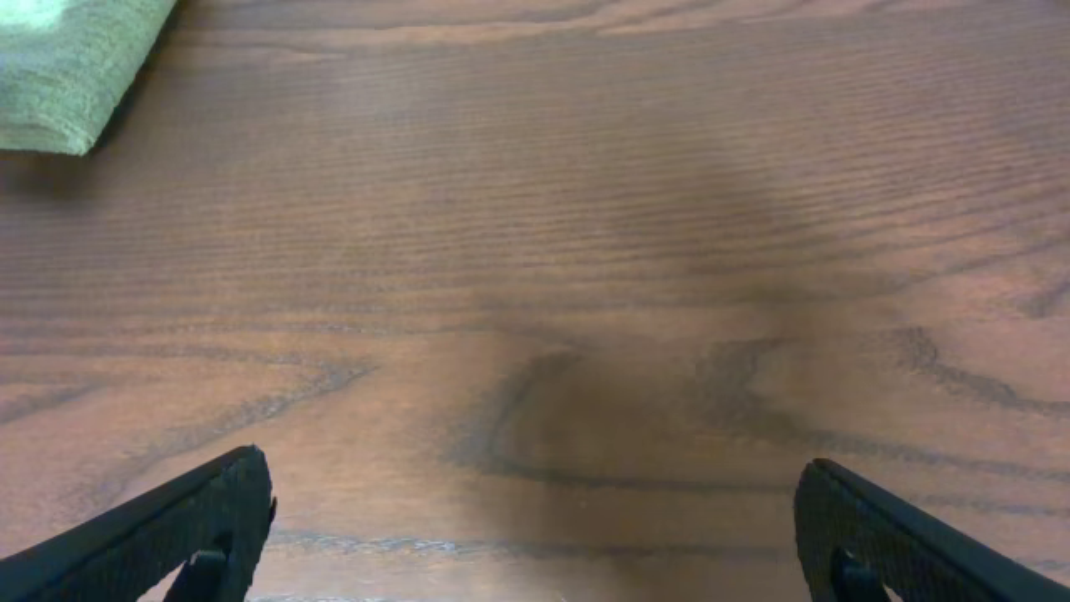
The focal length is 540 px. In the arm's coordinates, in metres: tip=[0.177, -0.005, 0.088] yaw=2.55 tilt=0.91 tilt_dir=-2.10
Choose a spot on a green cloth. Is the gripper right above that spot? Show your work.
Green cloth: pixel (76, 42)
Spot straight below the gripper: (552, 538)
Error right in the image ≈ -0.235 m
Error up in the image ≈ 0.225 m
Image right, in the arm's axes = (cos(yaw), sin(yaw)) = (cos(2.55), sin(2.55)) = (-0.830, 0.558)
Image up, in the arm's axes = (-sin(yaw), cos(yaw)) = (-0.558, -0.830)
Move = error right * image right + error up * image up = -0.235 * (-0.830, 0.558) + 0.225 * (-0.558, -0.830) = (0.069, -0.318) m
Target = tip + move = (0.177, -0.005) + (0.069, -0.318) = (0.246, -0.323) m
Length of the move = sqrt(0.069^2 + (-0.318)^2) = 0.325 m
Lined up (within 0.02 m)? 0.325 >= 0.02, so no
